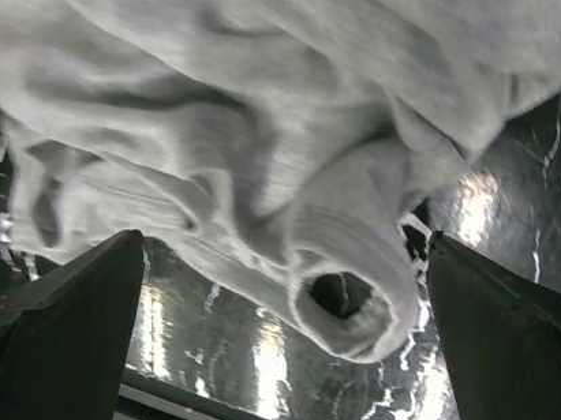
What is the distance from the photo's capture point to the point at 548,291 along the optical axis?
10.2 centimetres

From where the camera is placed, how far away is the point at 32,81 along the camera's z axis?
7.25 inches

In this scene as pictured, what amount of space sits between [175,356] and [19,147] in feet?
0.485

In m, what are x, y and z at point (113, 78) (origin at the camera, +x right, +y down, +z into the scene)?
(-0.055, -0.044, 0.175)

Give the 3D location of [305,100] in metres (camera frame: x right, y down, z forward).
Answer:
(0.008, -0.036, 0.176)

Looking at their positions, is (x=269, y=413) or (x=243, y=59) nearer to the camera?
(x=243, y=59)

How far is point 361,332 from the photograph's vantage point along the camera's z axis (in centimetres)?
24.4

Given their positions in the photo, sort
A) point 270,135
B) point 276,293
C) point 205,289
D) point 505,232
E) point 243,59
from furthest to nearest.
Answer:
point 205,289 → point 276,293 → point 505,232 → point 270,135 → point 243,59

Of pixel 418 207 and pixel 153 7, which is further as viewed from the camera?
pixel 418 207

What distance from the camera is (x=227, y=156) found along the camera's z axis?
181 millimetres

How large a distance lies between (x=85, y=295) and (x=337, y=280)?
0.155 meters

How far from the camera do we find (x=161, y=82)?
174 millimetres

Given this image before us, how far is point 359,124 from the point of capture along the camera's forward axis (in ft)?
0.579

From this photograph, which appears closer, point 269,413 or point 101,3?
point 101,3

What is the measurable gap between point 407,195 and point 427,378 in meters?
0.111

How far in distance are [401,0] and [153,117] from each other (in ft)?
0.277

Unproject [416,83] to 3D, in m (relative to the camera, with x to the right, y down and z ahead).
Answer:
(0.040, -0.037, 0.153)

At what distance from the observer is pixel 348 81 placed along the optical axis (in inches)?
6.51

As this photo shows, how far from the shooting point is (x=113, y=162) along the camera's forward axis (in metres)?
0.195

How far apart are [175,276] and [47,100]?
12.9cm

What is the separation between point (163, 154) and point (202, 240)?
6.8 centimetres

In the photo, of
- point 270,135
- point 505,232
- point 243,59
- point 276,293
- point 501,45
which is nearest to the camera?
point 501,45

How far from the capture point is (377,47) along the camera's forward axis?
14.8 cm
